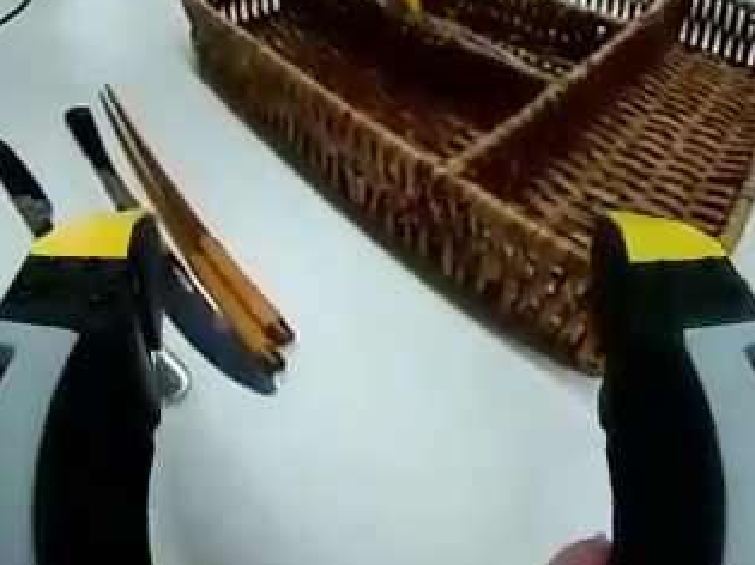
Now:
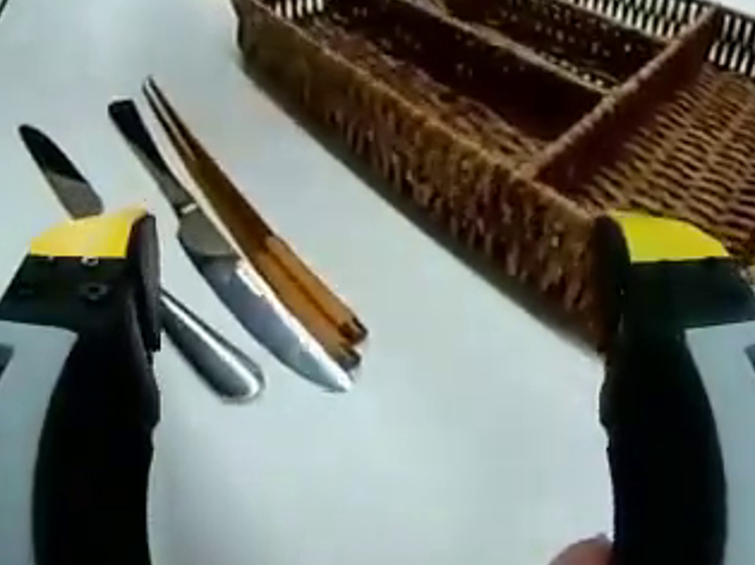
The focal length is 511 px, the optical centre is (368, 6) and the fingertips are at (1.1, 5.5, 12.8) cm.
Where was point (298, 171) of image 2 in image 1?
[241, 171]
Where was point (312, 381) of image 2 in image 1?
[241, 383]
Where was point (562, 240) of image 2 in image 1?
[491, 238]
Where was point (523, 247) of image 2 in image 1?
[456, 246]
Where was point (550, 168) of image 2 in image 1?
[483, 162]
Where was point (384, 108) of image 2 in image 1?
[315, 106]
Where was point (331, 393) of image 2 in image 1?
[260, 396]
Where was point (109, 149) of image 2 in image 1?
[63, 156]
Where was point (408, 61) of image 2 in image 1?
[358, 56]
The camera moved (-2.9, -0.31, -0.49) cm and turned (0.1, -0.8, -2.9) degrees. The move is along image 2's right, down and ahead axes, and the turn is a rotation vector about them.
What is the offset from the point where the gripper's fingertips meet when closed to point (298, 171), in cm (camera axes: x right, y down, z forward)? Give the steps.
In image 1: (241, 171)
Lens distortion: too large to triangulate
Estimated depth ≈ 24.5 cm
Right of the camera ≈ -3.5 cm
Down from the camera ≈ 8.3 cm
From the fingertips = (right, down, depth) - fingertips = (-3.5, 8.3, 24.5) - (1.1, 5.5, 12.8) = (-4.6, 2.8, 11.7) cm
Between the fingers? no
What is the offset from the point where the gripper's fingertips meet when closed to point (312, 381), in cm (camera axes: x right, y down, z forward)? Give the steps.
In image 1: (241, 383)
Lens distortion: too large to triangulate
Estimated depth ≈ 13.8 cm
Right of the camera ≈ -1.9 cm
Down from the camera ≈ 12.8 cm
From the fingertips = (right, down, depth) - fingertips = (-1.9, 12.8, 13.8) - (1.1, 5.5, 12.8) = (-3.0, 7.3, 1.0) cm
Between the fingers? no
